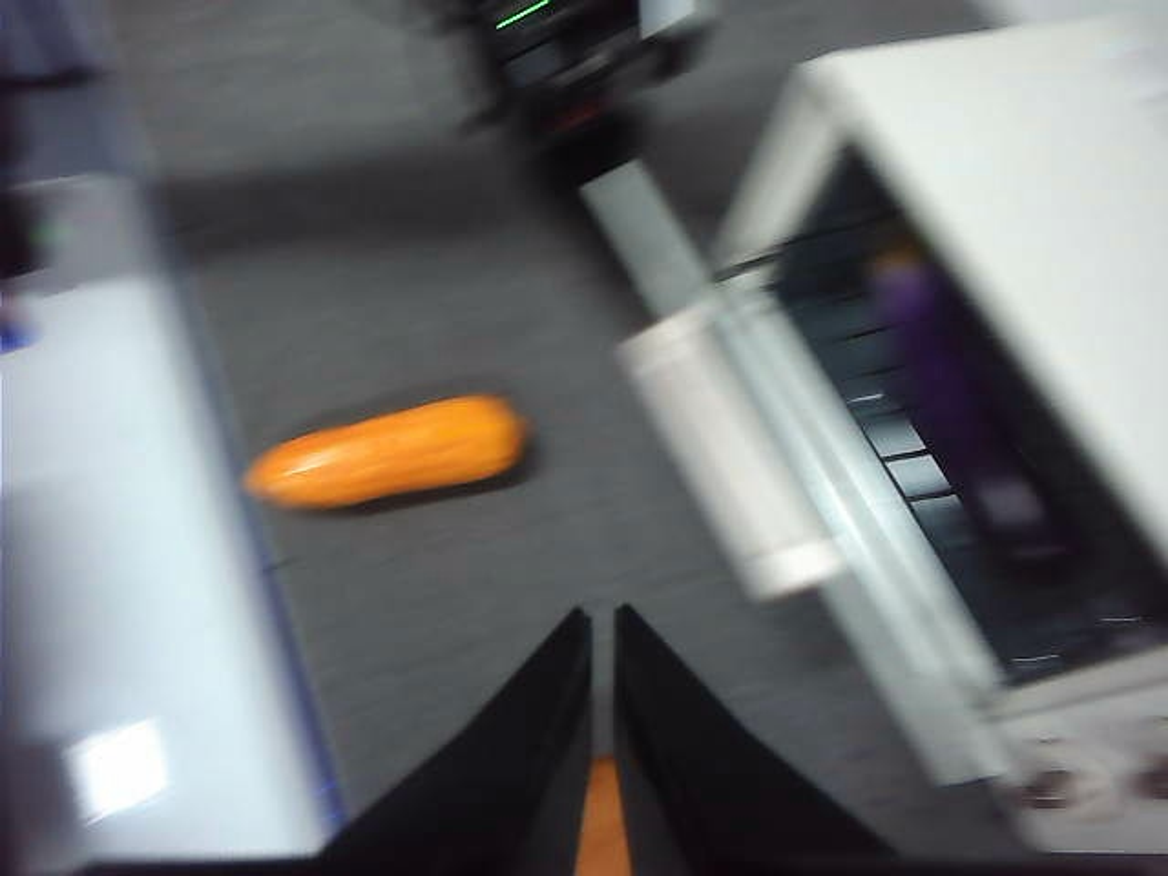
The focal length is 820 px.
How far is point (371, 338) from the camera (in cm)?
49.5
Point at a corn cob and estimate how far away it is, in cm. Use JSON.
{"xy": [387, 455], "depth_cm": 42.6}
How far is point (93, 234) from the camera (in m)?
0.493
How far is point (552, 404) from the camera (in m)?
0.499
